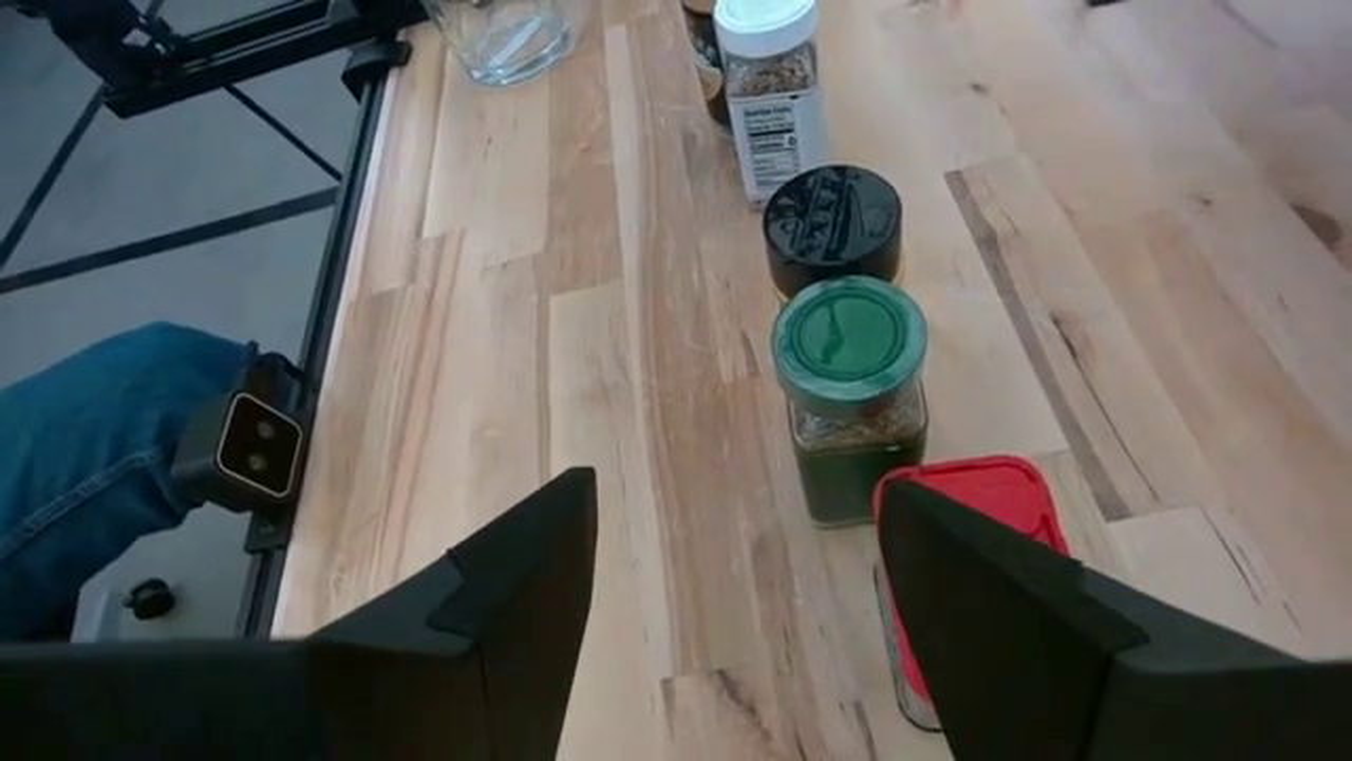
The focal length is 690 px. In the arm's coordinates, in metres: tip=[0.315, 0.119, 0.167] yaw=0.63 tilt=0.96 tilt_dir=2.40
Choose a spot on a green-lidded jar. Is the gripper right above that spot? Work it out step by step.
Green-lidded jar: pixel (850, 381)
Going straight down, the gripper lands at: (839, 686)
Error right in the image ~ 0.020 m
Error up in the image ~ 0.062 m
Image right, in the arm's axes = (cos(yaw), sin(yaw)) = (cos(0.63), sin(0.63)) = (0.808, 0.589)
Image up, in the arm's axes = (-sin(yaw), cos(yaw)) = (-0.589, 0.808)
Move = error right * image right + error up * image up = 0.020 * (0.808, 0.589) + 0.062 * (-0.589, 0.808) = (-0.020, 0.062) m
Goal = tip + move = (0.315, 0.119) + (-0.020, 0.062) = (0.295, 0.181) m
Length of the move = sqrt((-0.020)**2 + 0.062**2) = 0.065 m
Lined up (within 0.02 m)? 0.065 >= 0.02, so no
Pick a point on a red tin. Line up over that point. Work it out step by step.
Red tin: pixel (1002, 491)
Going straight down, the gripper lands at: (839, 686)
Error right in the image ~ 0.057 m
Error up in the image ~ 0.037 m
Image right, in the arm's axes = (cos(yaw), sin(yaw)) = (cos(0.63), sin(0.63)) = (0.808, 0.589)
Image up, in the arm's axes = (-sin(yaw), cos(yaw)) = (-0.589, 0.808)
Move = error right * image right + error up * image up = 0.057 * (0.808, 0.589) + 0.037 * (-0.589, 0.808) = (0.024, 0.063) m
Goal = tip + move = (0.315, 0.119) + (0.024, 0.063) = (0.339, 0.182) m
Length of the move = sqrt(0.024**2 + 0.063**2) = 0.067 m
Lined up to begin with (within 0.02 m)? 0.067 >= 0.02, so no
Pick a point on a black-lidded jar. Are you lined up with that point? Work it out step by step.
Black-lidded jar: pixel (829, 220)
Going straight down, the gripper lands at: (839, 686)
Error right in the image ~ 0.021 m
Error up in the image ~ 0.121 m
Image right, in the arm's axes = (cos(yaw), sin(yaw)) = (cos(0.63), sin(0.63)) = (0.808, 0.589)
Image up, in the arm's axes = (-sin(yaw), cos(yaw)) = (-0.589, 0.808)
Move = error right * image right + error up * image up = 0.021 * (0.808, 0.589) + 0.121 * (-0.589, 0.808) = (-0.054, 0.110) m
Goal = tip + move = (0.315, 0.119) + (-0.054, 0.110) = (0.261, 0.229) m
Length of the move = sqrt((-0.054)**2 + 0.110**2) = 0.123 m
Lined up (within 0.02 m)? 0.123 >= 0.02, so no
